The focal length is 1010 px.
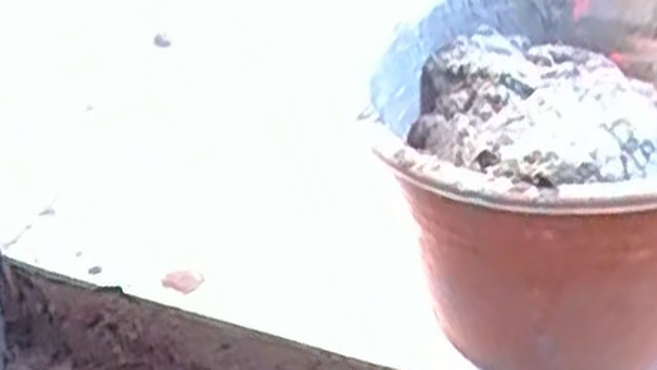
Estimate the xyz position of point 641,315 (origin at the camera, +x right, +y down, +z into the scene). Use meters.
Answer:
(0.188, 0.078, 0.607)

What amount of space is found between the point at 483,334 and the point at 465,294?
0.099 feet

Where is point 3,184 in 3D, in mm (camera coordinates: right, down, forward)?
(-270, -1, 836)

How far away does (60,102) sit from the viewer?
93.6 cm

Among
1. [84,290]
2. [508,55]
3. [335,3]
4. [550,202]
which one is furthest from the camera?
[335,3]

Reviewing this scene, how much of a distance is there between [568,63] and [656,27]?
0.245 feet

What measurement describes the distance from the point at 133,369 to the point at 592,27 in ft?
1.470

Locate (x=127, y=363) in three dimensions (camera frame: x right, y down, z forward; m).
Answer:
(-0.162, 0.143, 0.814)

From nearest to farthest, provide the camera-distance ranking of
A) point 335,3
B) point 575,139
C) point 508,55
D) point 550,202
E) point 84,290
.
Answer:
point 550,202, point 575,139, point 508,55, point 84,290, point 335,3

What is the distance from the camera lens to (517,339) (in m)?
0.628

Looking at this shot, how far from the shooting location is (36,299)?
82.7cm

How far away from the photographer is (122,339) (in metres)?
0.809

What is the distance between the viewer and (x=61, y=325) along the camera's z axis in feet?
2.713

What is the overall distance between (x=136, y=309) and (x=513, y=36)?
0.356 m

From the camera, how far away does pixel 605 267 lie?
1.874 ft

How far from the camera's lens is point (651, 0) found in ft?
2.325

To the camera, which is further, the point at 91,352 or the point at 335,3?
the point at 335,3

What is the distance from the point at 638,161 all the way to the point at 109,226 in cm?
79.6

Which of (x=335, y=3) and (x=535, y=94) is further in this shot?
(x=335, y=3)

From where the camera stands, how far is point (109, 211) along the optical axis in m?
1.227

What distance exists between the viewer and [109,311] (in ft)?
2.619

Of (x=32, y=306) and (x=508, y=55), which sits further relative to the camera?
(x=32, y=306)

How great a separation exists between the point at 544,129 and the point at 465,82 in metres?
0.093
